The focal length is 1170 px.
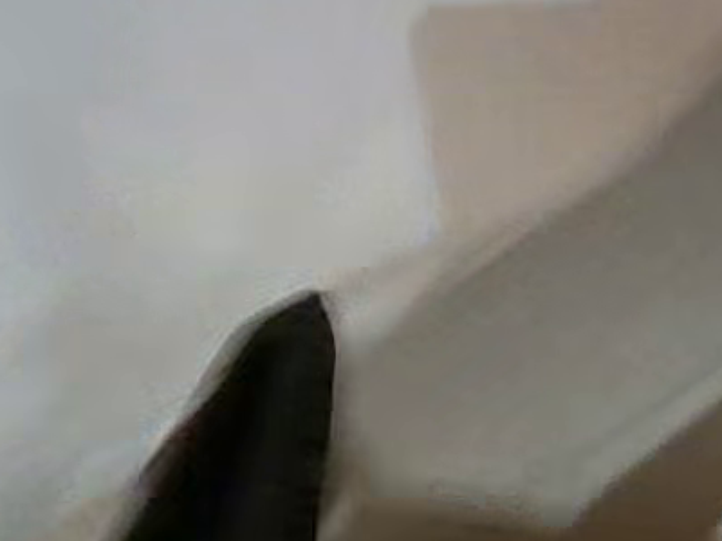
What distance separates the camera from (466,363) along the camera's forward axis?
0.728 metres

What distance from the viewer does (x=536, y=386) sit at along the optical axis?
2.341ft

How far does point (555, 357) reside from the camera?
2.322ft

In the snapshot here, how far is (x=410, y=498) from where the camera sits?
0.750 m

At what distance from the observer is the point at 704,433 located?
68.1 centimetres
